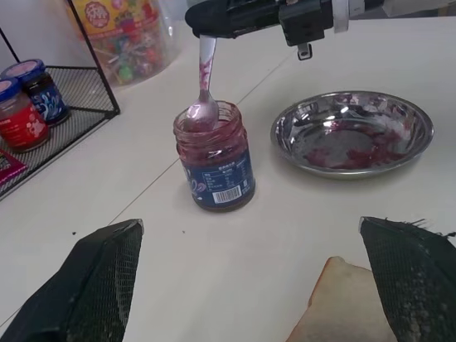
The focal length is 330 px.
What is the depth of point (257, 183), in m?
0.313
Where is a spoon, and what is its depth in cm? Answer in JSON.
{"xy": [202, 113], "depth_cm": 25.3}
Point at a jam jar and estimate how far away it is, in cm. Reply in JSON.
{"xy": [215, 159], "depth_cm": 25.3}
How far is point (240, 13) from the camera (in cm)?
24.6
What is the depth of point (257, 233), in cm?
26.7
